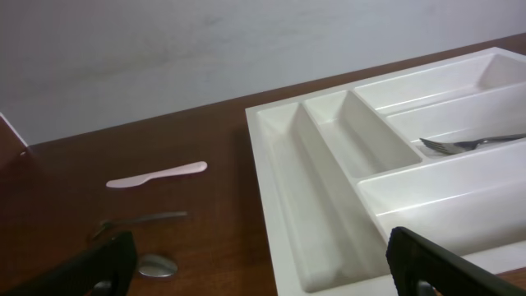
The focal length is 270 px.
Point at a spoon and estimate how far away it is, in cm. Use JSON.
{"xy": [158, 266], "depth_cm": 28.0}
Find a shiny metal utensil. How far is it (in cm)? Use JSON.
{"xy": [449, 148], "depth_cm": 34.0}
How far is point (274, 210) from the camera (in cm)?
25.8
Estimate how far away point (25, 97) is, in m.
0.565
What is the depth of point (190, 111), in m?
0.600
